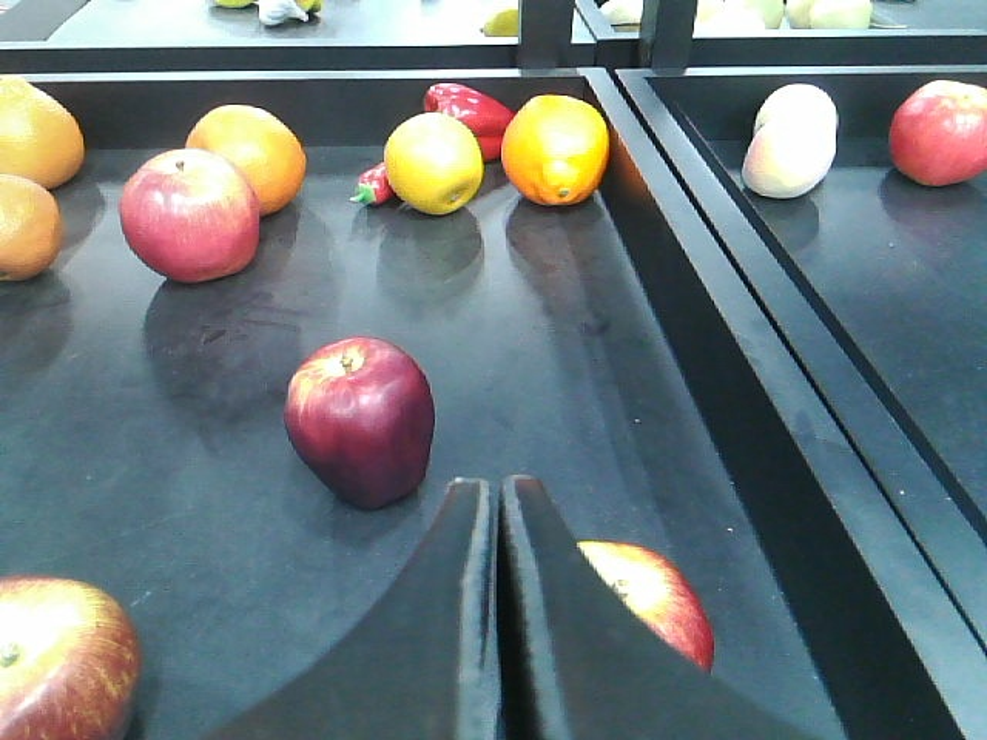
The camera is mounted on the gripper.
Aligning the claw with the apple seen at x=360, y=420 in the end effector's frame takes 6.0 centimeters left and 9.0 centimeters down.
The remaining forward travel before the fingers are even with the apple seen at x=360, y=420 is 22.0 centimeters.
